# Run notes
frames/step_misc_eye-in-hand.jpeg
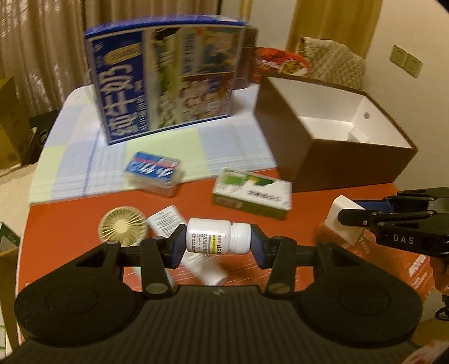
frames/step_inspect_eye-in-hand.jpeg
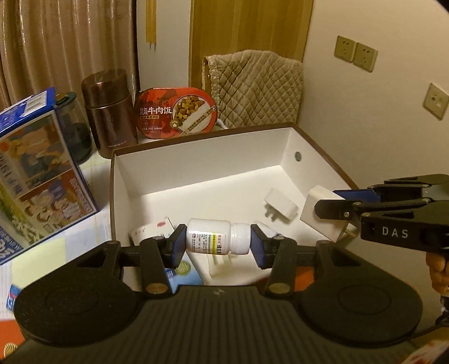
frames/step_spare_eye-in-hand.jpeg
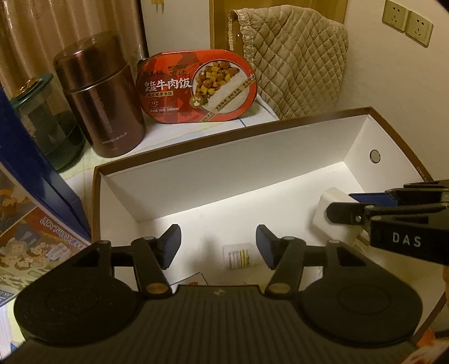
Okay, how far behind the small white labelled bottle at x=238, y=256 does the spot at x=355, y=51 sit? That's about 296 millimetres.
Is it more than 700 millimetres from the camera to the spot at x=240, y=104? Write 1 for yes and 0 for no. 0
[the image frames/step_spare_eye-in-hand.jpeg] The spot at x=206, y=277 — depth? The depth is 216 millimetres.
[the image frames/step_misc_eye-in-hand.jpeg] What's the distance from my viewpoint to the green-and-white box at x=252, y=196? It's about 299 millimetres away.
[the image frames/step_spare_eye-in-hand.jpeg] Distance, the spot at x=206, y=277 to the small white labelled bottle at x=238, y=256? Straight line: 47 millimetres.
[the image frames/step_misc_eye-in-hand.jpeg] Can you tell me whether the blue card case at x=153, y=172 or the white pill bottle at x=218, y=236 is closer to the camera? It looks like the white pill bottle is nearer.
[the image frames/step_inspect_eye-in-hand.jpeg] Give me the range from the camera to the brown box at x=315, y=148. Somewhere near 353 millimetres.
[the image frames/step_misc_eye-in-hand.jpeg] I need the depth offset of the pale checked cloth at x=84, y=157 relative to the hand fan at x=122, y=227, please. Something like 108 millimetres.
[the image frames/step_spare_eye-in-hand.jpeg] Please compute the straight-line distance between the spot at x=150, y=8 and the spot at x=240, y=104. Estimated: 756 millimetres.
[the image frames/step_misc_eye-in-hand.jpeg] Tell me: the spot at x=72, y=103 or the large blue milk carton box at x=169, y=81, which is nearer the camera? The large blue milk carton box at x=169, y=81 is closer.
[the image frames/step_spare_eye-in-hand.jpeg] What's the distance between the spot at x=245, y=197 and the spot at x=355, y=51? Approximately 670 millimetres.
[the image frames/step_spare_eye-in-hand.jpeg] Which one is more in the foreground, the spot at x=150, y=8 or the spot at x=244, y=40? That would be the spot at x=244, y=40.
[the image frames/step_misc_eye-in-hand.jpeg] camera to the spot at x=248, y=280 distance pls That's 244 millimetres.
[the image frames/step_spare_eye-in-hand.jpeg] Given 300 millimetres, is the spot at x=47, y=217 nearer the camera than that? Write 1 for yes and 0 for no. 1
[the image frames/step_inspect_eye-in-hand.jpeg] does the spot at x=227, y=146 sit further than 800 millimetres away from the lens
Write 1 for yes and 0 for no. 0
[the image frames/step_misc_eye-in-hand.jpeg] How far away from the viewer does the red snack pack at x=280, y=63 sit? 570 millimetres.
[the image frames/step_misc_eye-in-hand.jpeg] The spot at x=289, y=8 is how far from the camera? It's about 545 millimetres away.
